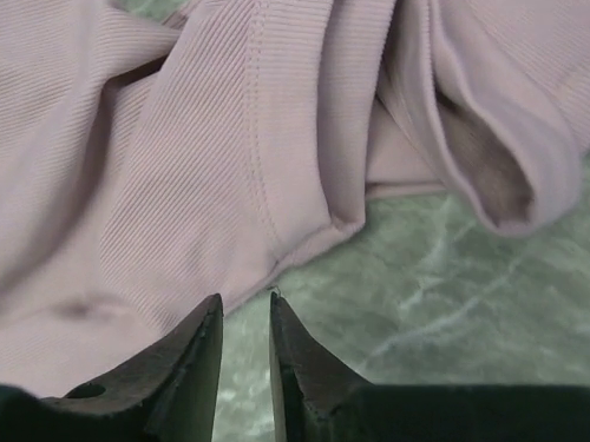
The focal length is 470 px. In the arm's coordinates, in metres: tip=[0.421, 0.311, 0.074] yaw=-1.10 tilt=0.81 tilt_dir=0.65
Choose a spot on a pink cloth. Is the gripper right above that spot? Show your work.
Pink cloth: pixel (110, 145)
Spot straight below the gripper: (269, 284)
Offset right in the image ~ -0.070 m
Offset up in the image ~ 0.058 m
Image right, in the arm's axes = (cos(yaw), sin(yaw)) = (cos(-1.10), sin(-1.10)) = (0.454, -0.891)
Image up, in the arm's axes = (-sin(yaw), cos(yaw)) = (0.891, 0.454)
Move = offset right * image right + offset up * image up = -0.070 * (0.454, -0.891) + 0.058 * (0.891, 0.454) = (0.020, 0.089) m
New position = tip + move = (0.421, 0.311) + (0.020, 0.089) = (0.441, 0.400) m
Distance to move = sqrt(0.020**2 + 0.089**2) = 0.091 m
Lined up (within 0.02 m)? 0.091 >= 0.02, so no
